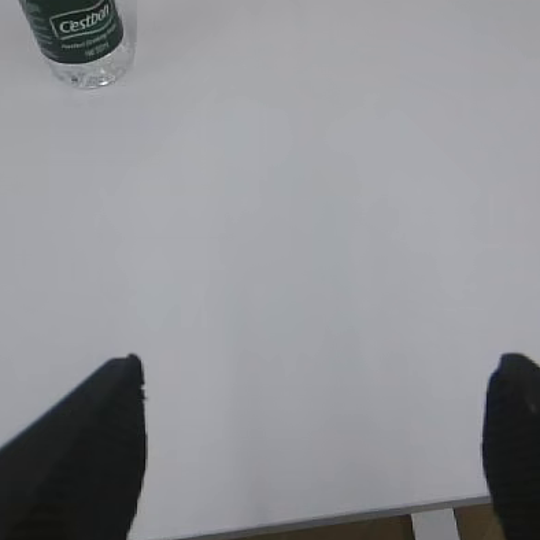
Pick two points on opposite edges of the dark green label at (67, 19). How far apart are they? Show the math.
True span ≈ 5.4 cm
Endpoints: (33, 30), (115, 6)
Span in the image = sqrt((115 - 33)^2 + (30 - 6)^2) = 85 px
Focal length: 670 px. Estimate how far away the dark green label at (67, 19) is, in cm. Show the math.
Distance from the camera = focal length * true span / span in the image = 670 * 5.4 / 85 = 42.6 cm
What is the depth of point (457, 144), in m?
0.440
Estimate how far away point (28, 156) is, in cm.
44.1
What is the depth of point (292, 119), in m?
0.456
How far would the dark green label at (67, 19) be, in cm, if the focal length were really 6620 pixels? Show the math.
Distance from the camera = focal length * true span / span in the image = 6620 * 5.4 / 85 = 420.6 cm
